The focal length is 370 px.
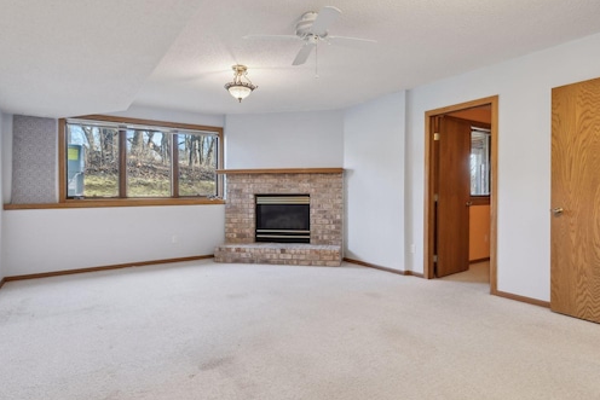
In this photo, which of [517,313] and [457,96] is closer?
[517,313]

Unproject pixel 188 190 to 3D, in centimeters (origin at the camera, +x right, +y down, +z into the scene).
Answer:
(-184, -16, 608)

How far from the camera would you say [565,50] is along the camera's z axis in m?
3.30

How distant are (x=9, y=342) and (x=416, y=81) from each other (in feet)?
15.1

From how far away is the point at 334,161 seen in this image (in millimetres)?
5943

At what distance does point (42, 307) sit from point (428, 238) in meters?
4.22

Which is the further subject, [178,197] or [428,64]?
[178,197]

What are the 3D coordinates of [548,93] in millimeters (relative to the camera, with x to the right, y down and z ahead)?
(2317, -994, 3433)

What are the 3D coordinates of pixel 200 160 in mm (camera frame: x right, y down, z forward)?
(-1674, -672, 6189)

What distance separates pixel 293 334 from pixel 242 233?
3468 millimetres

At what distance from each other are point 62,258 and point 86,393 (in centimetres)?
344

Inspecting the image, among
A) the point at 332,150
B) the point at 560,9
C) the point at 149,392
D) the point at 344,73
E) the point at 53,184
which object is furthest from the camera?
the point at 332,150

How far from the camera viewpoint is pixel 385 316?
3.22 metres

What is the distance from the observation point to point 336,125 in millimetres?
5906

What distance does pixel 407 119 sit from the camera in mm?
4810

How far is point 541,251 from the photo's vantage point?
351 cm

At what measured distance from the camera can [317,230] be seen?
5.92 metres

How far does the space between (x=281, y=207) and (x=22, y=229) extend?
138 inches

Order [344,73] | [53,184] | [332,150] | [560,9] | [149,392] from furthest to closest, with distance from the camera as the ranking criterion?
[332,150] > [53,184] > [344,73] > [560,9] > [149,392]

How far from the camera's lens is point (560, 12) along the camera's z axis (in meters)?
2.70

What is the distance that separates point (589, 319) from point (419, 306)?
1353 millimetres

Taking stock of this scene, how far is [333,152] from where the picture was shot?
19.5 feet

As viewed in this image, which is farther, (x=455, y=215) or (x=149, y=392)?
(x=455, y=215)
